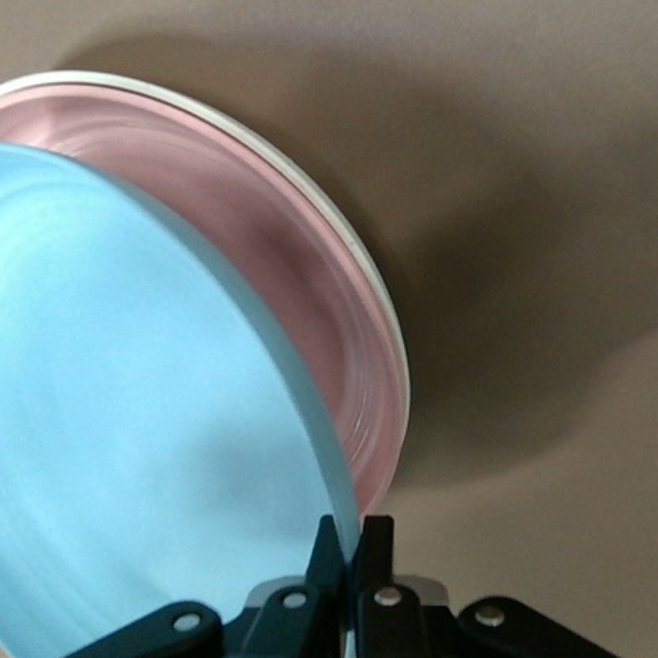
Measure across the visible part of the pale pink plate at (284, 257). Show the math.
True size ≈ 16.3 cm
Opposite edges: (23, 77), (408, 406)
Size in pixels = √((408 - 23)² + (406 - 77)²) = 506 px
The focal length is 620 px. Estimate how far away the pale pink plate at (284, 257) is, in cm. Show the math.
Distance from the camera = focal length × true size / size in pixels = 620 × 16.3 / 506 = 20.0 cm
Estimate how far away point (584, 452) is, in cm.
23.2
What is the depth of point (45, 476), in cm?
21.4
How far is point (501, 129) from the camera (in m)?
0.181
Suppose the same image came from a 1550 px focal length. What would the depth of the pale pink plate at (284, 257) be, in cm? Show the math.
Distance from the camera = focal length × true size / size in pixels = 1550 × 16.3 / 506 = 49.9 cm
